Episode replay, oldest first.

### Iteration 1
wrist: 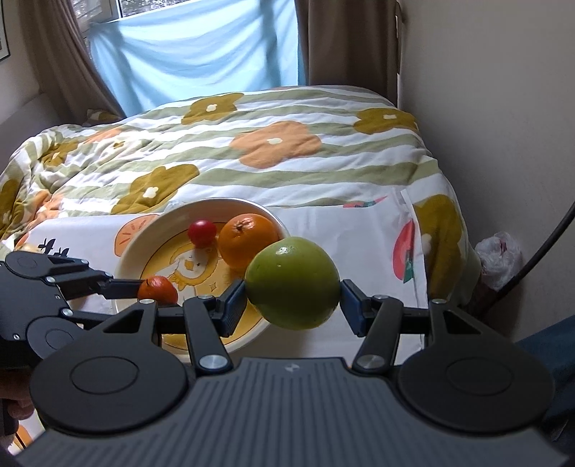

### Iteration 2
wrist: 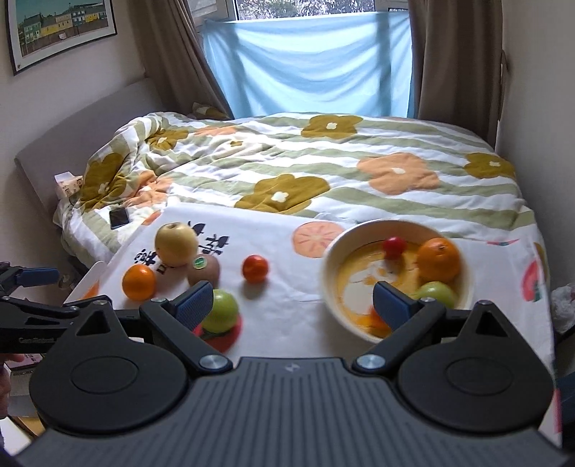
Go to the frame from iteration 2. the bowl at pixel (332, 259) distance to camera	34.8 centimetres
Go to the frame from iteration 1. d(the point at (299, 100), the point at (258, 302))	104.5 centimetres
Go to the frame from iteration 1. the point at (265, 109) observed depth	99.4 centimetres
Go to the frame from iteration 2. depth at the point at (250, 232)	44.8 centimetres
